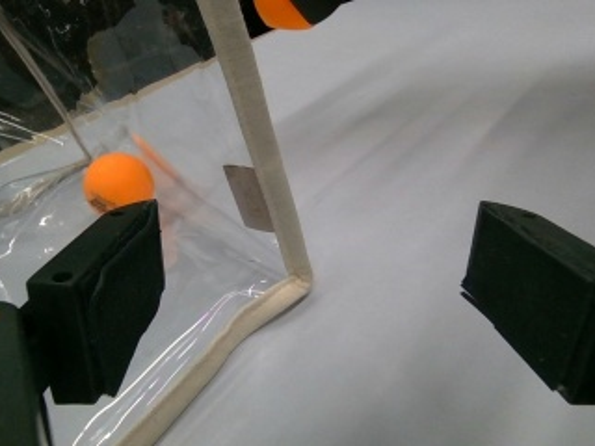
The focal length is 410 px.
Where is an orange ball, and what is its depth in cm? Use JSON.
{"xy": [116, 181], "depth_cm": 22.9}
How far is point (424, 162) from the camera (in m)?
0.25
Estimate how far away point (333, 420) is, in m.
0.14
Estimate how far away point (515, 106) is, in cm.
28.6
